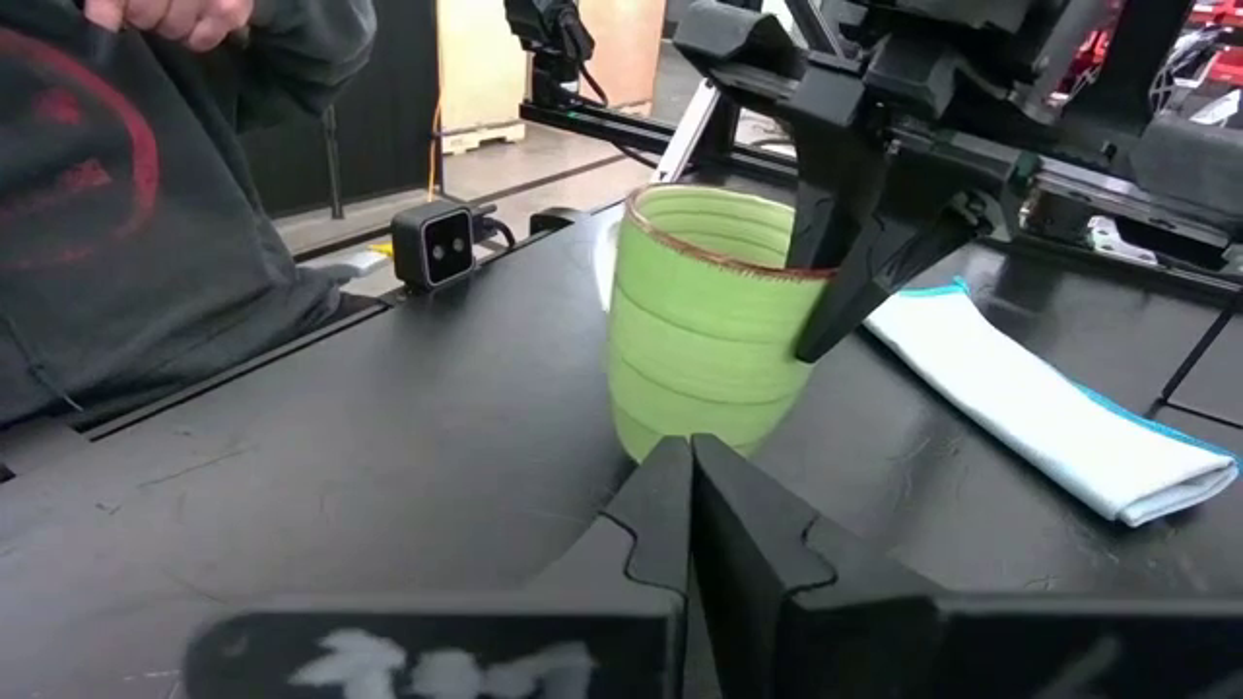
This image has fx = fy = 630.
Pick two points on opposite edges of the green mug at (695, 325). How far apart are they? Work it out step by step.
Actual size ≈ 7.2 cm
Edge pixels: (611, 316), (796, 337)
Size in the image = √((796 − 611)² + (337 − 316)²) = 186 px
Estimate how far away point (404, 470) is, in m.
0.28
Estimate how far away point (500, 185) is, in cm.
305.9
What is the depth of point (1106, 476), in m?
0.30
